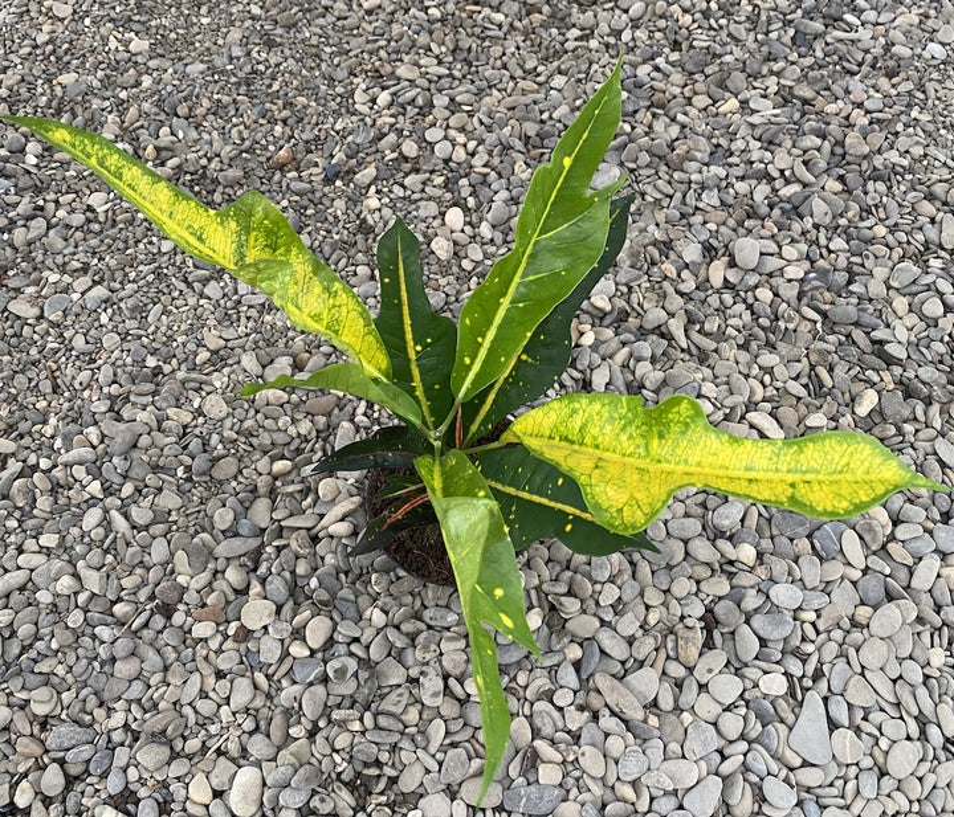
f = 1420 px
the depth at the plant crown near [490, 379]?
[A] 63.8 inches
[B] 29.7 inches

[B]

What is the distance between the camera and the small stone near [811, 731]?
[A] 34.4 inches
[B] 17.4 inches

[A]

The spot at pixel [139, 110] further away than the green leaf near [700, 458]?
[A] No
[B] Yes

[B]

